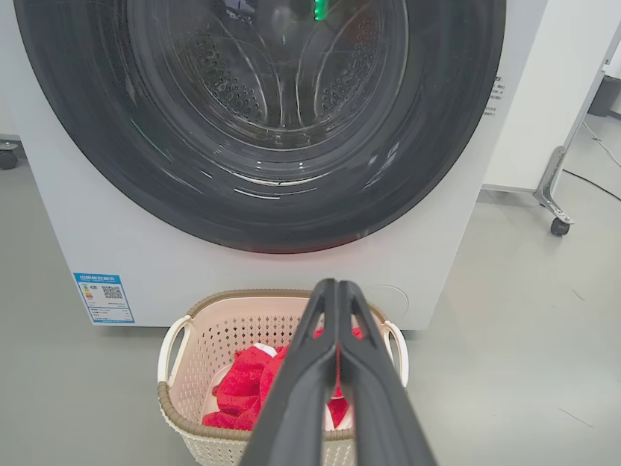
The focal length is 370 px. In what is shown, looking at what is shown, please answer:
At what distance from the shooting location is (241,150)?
0.485 metres

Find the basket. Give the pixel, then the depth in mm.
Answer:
(194, 431), 352 mm

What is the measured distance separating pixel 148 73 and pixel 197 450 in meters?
0.418

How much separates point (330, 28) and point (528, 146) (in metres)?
0.932

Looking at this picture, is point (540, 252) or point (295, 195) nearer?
point (295, 195)

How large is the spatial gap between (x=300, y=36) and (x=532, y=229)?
0.993m

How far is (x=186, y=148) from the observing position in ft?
1.479

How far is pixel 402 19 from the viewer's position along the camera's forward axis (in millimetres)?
384

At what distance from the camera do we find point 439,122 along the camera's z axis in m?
0.402

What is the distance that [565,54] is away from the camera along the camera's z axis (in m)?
0.927

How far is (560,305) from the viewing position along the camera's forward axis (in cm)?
78.9

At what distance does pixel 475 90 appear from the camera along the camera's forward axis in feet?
1.245

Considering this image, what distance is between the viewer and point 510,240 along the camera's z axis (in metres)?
1.017

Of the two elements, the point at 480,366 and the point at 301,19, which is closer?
the point at 301,19

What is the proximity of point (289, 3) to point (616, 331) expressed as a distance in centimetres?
90.3

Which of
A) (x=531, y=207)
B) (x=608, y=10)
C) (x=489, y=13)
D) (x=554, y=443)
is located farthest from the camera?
(x=531, y=207)

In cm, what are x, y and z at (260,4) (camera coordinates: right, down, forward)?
(-5.2, -24.5, 41.0)

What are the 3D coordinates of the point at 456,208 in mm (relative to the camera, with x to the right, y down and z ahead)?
(208, -33, 506)
